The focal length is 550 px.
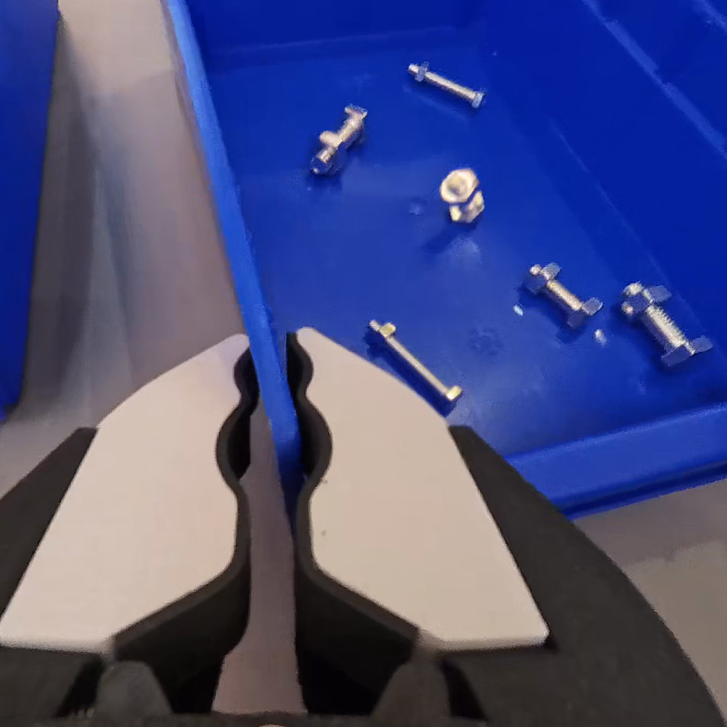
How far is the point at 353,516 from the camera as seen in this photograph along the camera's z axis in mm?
78

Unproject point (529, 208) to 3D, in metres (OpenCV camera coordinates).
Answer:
(0.072, -0.071, 0.275)

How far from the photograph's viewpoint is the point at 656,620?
0.070 m

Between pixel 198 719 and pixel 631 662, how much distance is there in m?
0.047

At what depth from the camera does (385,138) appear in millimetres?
285

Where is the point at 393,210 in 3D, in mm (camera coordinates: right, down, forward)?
(9, -69, 262)

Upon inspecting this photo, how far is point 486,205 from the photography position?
0.896 ft

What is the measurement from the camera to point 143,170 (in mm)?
254

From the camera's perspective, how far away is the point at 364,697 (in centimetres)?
16.2

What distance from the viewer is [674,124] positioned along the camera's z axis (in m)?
0.252

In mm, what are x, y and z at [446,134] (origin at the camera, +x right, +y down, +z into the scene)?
(37, -115, 294)

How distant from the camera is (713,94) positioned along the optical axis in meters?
0.238

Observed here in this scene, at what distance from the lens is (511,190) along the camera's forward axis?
0.280 metres
